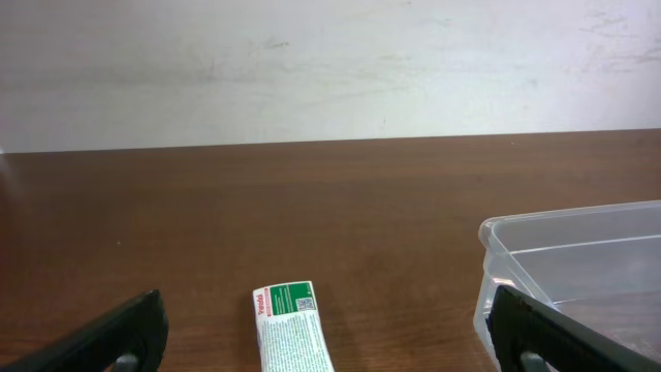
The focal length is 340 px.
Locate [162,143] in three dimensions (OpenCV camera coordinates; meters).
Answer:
(-0.304, -0.079, 0.600)

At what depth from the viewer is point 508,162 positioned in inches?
21.33

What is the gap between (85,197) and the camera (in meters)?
0.460

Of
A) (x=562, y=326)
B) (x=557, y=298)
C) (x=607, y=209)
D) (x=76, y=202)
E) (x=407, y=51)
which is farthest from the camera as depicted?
(x=407, y=51)

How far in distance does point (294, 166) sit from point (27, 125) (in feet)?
1.538

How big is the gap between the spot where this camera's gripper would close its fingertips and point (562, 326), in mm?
56

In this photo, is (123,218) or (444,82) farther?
(444,82)

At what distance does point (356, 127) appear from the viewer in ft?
2.017

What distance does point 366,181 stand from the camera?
1.618ft

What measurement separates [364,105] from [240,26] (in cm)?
23.9

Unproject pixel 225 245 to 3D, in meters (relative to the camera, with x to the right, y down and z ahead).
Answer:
(-0.119, 0.065, 0.374)

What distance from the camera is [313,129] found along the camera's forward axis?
61.1cm

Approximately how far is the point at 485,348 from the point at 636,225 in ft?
0.506

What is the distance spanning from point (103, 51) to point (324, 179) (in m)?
0.402

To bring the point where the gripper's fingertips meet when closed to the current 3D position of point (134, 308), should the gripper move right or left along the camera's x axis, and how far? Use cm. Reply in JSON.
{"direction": "left", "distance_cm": 4.7}

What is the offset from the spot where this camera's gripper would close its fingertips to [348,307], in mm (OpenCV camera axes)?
(16, 74, 205)

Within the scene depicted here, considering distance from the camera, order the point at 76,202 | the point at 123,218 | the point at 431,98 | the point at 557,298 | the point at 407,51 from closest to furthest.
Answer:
1. the point at 557,298
2. the point at 123,218
3. the point at 76,202
4. the point at 407,51
5. the point at 431,98

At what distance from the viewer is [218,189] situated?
18.75 inches

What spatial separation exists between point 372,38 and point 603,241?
0.426 meters

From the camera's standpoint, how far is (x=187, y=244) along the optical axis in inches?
14.83

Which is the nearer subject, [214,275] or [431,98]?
[214,275]

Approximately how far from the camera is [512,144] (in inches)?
23.87

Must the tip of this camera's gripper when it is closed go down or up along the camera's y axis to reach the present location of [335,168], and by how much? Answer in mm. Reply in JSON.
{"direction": "up", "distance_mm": 62}

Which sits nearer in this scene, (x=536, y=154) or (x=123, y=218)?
(x=123, y=218)

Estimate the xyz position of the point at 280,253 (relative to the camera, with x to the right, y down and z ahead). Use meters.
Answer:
(-0.056, 0.072, 0.362)

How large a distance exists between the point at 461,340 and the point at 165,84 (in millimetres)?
557

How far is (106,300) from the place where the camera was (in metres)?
0.308
